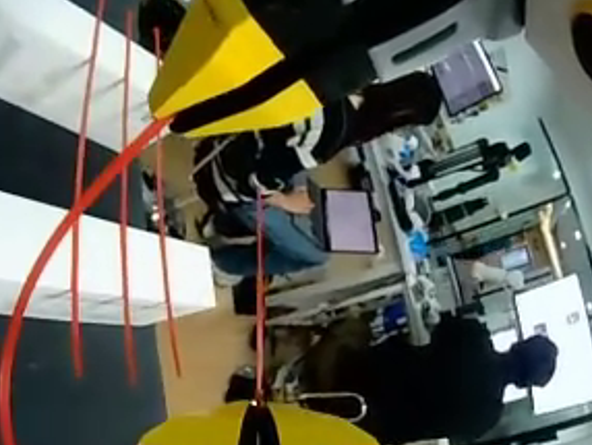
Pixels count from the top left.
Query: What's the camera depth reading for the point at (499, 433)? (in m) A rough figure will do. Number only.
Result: 4.9
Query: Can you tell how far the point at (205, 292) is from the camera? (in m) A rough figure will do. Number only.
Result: 0.4
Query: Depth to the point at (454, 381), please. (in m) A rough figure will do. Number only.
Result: 1.3
